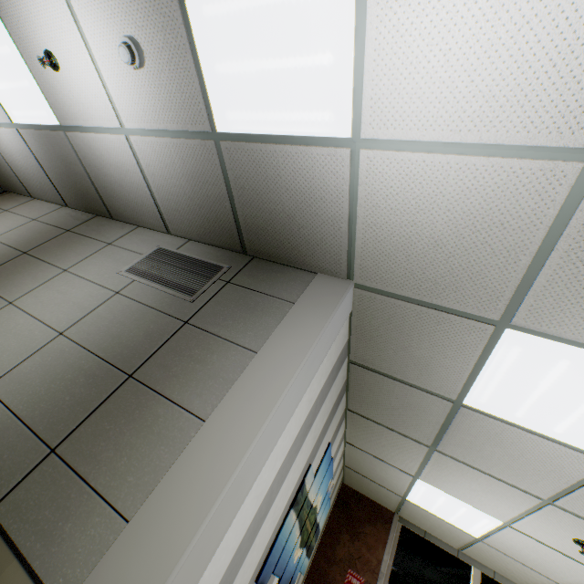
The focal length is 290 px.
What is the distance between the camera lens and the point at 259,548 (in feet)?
6.73

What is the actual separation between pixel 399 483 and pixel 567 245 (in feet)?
13.5

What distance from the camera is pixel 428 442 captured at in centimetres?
311

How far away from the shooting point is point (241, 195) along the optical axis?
87.8 inches

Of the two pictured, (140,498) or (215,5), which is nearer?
(140,498)

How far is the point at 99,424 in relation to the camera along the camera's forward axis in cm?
160

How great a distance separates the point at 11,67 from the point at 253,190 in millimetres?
2668

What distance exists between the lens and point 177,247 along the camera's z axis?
2.90 metres

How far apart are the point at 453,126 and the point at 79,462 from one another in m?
2.41

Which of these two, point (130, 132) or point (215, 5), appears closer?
point (215, 5)

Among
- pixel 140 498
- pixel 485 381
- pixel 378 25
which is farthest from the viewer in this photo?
pixel 485 381

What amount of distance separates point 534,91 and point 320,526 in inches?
213

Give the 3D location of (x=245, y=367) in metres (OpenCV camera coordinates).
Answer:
(-0.29, 0.46, 1.78)

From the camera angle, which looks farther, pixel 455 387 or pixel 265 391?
pixel 455 387

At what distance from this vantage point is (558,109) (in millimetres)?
1121

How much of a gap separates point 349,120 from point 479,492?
397cm

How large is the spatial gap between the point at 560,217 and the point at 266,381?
165 centimetres

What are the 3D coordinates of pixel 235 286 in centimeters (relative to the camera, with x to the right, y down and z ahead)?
(-45, -4, 236)

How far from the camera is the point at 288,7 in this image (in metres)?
1.35

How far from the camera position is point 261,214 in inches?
88.6

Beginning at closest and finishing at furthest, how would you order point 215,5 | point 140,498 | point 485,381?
point 140,498 < point 215,5 < point 485,381

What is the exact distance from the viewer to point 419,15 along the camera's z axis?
45.3 inches

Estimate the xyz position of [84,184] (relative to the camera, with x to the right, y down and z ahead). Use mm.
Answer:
(-2374, -1226, 3340)
